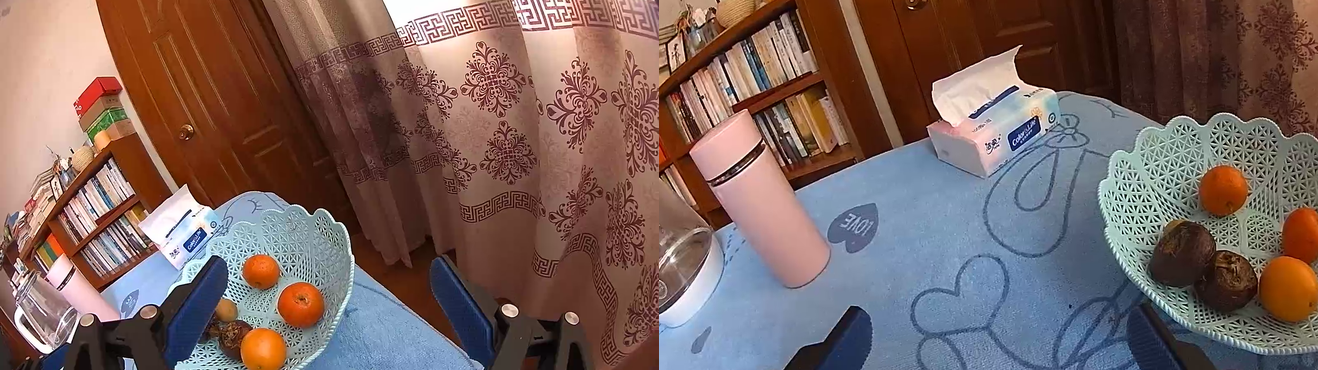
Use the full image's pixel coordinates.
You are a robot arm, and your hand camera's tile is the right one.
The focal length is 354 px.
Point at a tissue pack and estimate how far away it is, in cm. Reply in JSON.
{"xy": [994, 128], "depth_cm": 34.5}
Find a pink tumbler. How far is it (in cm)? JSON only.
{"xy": [759, 200], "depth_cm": 24.2}
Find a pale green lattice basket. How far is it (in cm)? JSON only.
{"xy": [1152, 189], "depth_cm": 25.4}
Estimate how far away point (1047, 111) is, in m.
0.39
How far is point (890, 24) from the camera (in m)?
0.99
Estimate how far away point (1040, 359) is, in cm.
19.3
